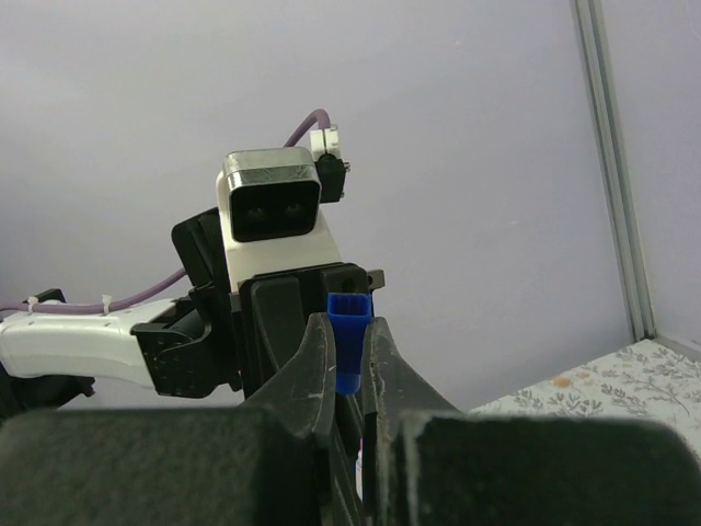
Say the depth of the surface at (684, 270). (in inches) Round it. approx. 30 inches
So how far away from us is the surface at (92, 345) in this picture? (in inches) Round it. approx. 15 inches
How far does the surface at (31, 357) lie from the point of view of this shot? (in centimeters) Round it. approx. 41 centimeters
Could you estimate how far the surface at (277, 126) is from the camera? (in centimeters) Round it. approx. 72 centimeters
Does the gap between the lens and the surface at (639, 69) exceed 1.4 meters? nope
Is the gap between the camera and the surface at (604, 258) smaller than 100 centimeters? yep
